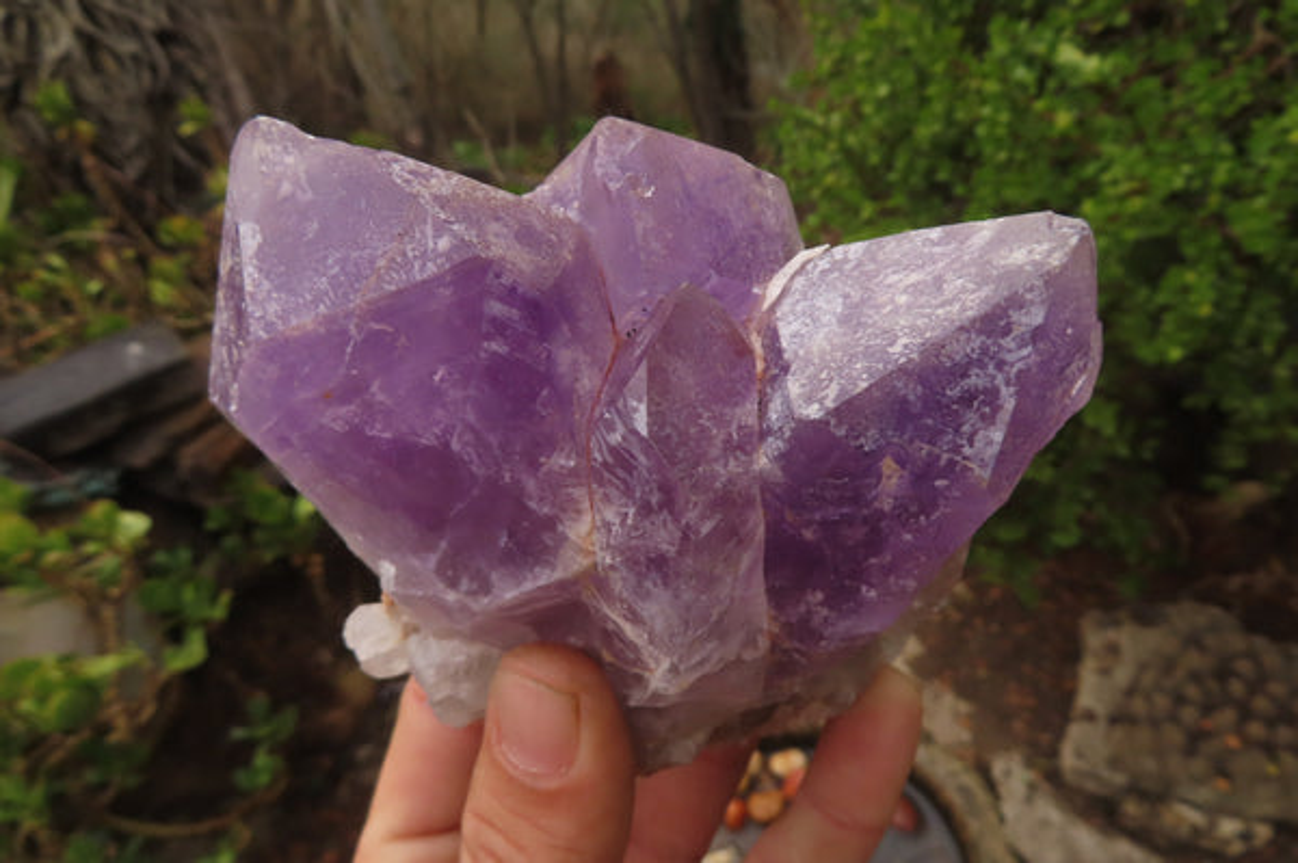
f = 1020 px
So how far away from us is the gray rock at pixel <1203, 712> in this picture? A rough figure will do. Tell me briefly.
The gray rock at pixel <1203, 712> sits 86 centimetres from the camera.
